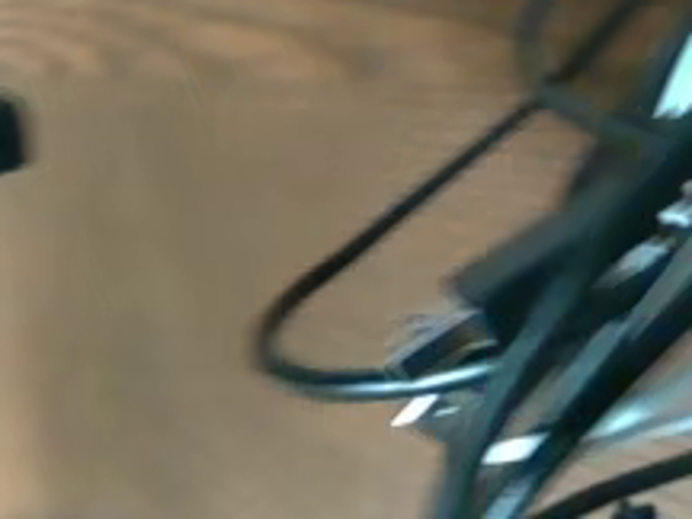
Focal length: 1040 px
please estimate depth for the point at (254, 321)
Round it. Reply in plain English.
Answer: From the lens, the point at (254, 321) is about 35 centimeters away.
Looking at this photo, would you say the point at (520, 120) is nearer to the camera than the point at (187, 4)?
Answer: yes
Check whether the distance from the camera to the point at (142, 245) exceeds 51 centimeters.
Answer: no
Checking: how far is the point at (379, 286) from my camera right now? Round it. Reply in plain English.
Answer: The camera is separated from the point at (379, 286) by 30 centimeters.
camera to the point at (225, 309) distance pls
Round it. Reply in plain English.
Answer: Seen from the camera, the point at (225, 309) lies at a depth of 36 centimeters.
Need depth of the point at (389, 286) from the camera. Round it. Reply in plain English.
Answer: The point at (389, 286) lies at roughly 30 centimeters from the camera.
